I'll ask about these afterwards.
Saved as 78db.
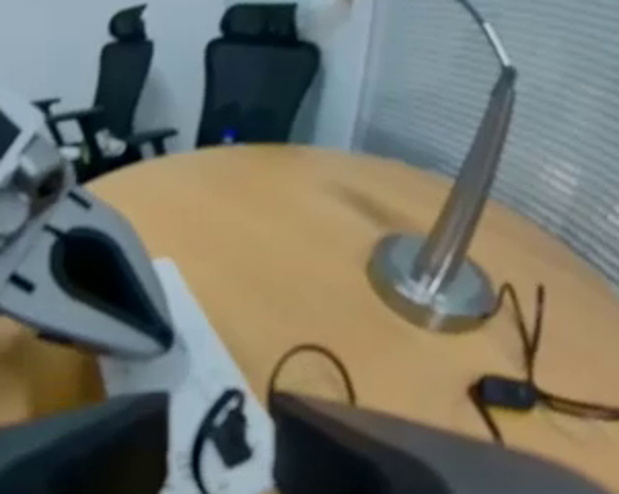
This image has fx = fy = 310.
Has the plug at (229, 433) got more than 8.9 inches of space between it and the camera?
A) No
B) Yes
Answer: A) No
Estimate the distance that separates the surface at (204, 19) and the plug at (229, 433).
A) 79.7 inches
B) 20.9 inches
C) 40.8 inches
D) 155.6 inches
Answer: A) 79.7 inches
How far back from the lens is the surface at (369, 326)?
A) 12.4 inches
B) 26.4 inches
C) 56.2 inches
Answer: A) 12.4 inches
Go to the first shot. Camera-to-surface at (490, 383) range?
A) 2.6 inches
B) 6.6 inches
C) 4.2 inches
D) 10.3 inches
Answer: D) 10.3 inches
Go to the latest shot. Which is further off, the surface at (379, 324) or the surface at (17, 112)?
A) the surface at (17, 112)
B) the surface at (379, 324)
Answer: B) the surface at (379, 324)
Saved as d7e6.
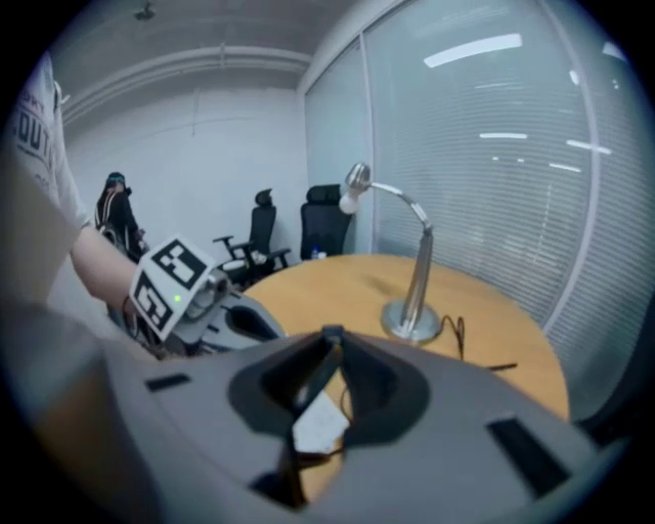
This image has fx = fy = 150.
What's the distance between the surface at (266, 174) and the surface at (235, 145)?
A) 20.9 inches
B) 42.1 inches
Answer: A) 20.9 inches
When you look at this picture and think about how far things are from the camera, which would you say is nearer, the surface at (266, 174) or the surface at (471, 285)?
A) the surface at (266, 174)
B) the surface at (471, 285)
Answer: B) the surface at (471, 285)
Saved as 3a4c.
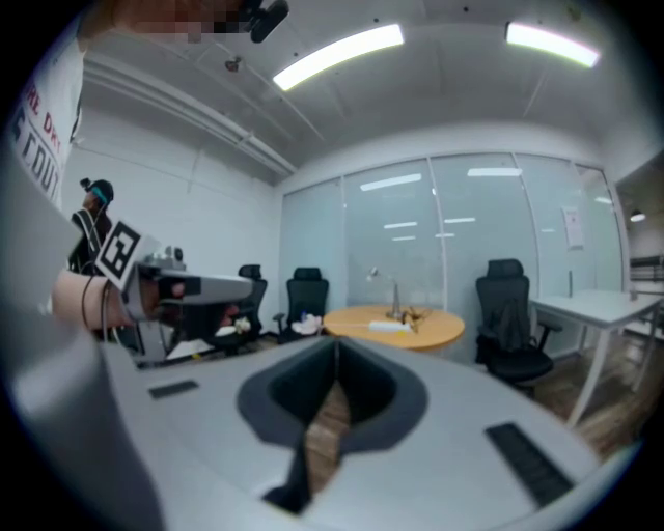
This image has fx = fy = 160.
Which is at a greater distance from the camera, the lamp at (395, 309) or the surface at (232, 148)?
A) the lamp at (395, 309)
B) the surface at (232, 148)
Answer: B) the surface at (232, 148)
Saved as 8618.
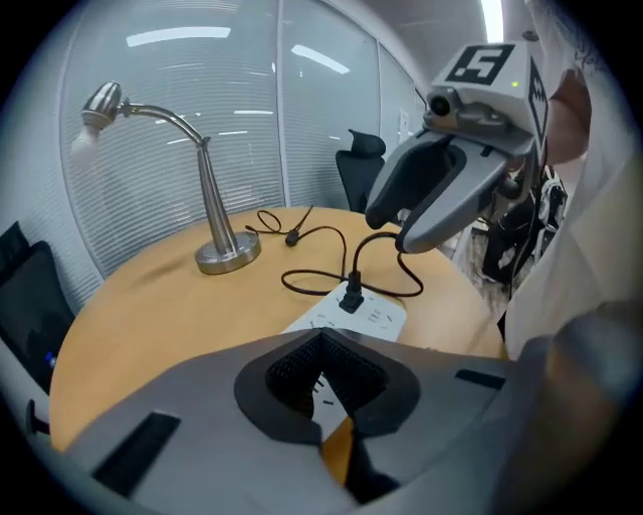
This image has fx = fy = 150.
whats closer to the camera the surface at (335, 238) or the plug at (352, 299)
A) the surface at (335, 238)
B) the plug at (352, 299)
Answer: B) the plug at (352, 299)
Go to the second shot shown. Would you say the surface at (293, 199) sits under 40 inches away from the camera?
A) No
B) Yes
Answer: A) No
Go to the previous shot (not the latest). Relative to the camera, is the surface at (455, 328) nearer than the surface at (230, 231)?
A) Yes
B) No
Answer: A) Yes
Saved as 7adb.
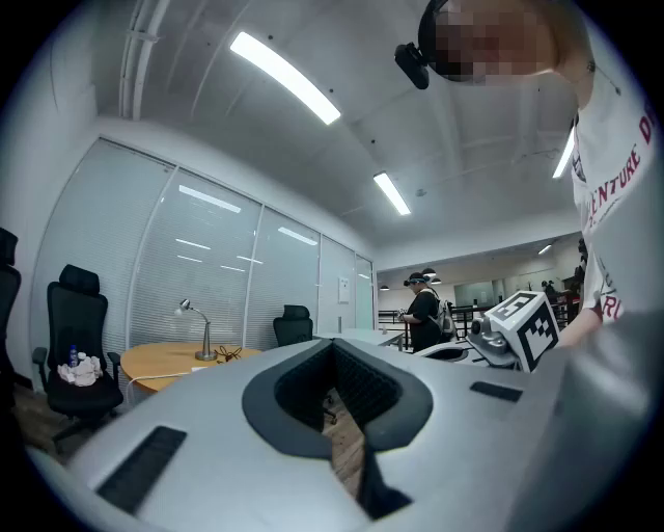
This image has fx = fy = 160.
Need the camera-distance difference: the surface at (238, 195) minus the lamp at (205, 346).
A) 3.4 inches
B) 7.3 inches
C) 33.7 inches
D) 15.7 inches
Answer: C) 33.7 inches
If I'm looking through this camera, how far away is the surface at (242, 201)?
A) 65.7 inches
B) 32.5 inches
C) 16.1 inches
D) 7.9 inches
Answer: A) 65.7 inches
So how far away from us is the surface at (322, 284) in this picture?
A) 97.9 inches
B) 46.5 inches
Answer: A) 97.9 inches
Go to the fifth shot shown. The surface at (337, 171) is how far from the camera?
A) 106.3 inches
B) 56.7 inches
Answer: A) 106.3 inches
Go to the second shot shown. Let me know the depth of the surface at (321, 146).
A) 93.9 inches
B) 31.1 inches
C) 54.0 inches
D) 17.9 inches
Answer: C) 54.0 inches
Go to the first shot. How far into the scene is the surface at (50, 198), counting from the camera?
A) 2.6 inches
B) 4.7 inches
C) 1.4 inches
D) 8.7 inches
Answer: B) 4.7 inches
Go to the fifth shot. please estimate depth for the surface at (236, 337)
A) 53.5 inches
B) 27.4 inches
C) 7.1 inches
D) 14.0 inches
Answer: A) 53.5 inches
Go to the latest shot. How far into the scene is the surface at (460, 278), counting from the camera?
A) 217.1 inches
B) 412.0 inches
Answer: A) 217.1 inches
